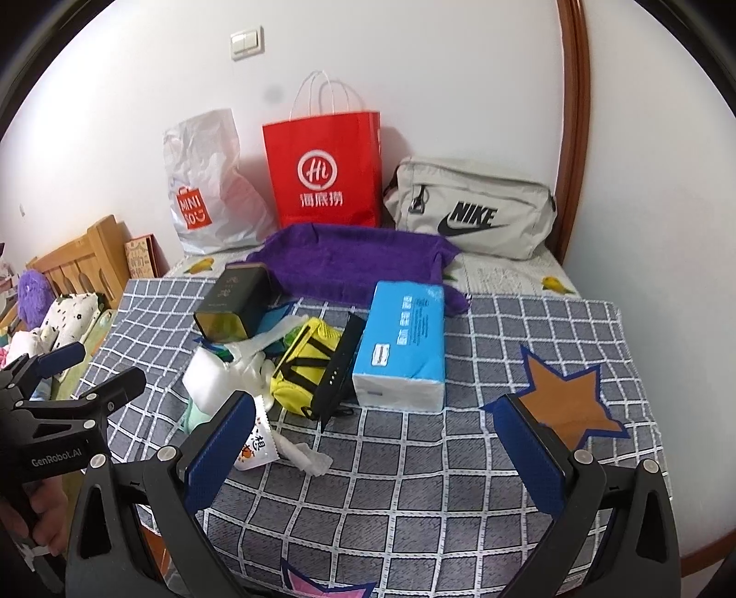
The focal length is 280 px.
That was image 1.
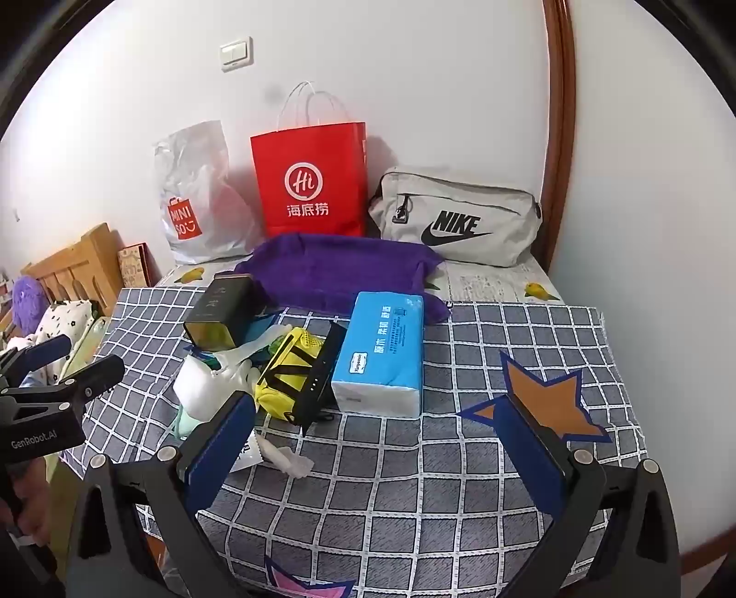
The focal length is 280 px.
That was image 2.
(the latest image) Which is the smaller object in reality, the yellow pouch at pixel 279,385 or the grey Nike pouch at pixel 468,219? the yellow pouch
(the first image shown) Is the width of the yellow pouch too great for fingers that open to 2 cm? yes
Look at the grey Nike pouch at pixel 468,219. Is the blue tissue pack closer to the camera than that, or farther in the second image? closer
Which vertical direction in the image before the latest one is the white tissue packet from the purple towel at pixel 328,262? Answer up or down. down
